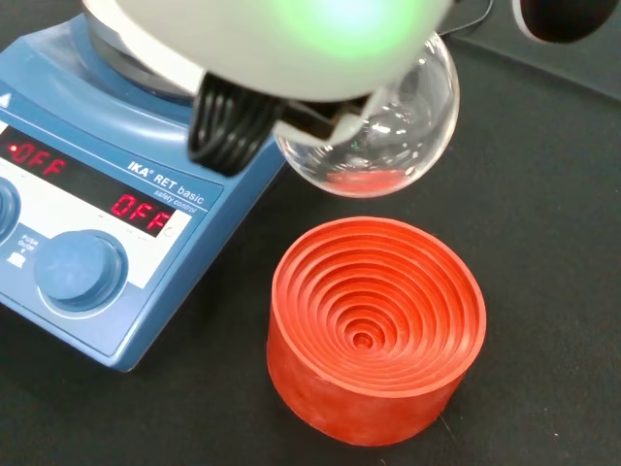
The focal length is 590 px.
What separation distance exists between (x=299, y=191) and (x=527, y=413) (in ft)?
0.576

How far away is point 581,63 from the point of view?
485 mm

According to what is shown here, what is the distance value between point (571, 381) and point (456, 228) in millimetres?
105

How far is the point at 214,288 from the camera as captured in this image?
0.312 metres

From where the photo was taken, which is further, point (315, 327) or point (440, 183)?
point (440, 183)

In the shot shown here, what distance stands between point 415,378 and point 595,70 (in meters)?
0.353

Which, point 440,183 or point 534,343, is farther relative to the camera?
point 440,183

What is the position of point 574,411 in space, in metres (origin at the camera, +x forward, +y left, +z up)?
(0.286, -0.125, -0.085)

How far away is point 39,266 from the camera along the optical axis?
25.5 cm

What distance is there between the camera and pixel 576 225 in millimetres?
366

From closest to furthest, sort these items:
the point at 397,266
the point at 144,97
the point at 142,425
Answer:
the point at 142,425
the point at 397,266
the point at 144,97

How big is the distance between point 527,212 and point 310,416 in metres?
0.197

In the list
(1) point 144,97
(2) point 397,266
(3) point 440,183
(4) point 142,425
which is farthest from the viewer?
(3) point 440,183

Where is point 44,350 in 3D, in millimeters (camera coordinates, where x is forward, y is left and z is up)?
(281, 126, -55)

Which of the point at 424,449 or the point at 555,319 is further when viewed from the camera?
the point at 555,319

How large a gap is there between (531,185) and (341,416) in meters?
0.218

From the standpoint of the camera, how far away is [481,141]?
410 mm

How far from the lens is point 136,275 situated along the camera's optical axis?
26.5 centimetres

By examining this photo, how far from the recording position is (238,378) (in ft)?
0.921

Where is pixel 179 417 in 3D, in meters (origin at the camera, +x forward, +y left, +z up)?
(0.266, 0.060, -0.082)

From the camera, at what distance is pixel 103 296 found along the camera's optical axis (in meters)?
0.258

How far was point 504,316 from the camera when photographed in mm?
317

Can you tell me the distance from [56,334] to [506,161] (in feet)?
0.961
